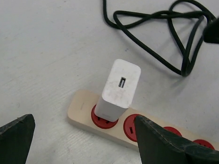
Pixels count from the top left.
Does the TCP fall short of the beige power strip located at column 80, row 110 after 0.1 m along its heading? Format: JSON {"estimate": false}
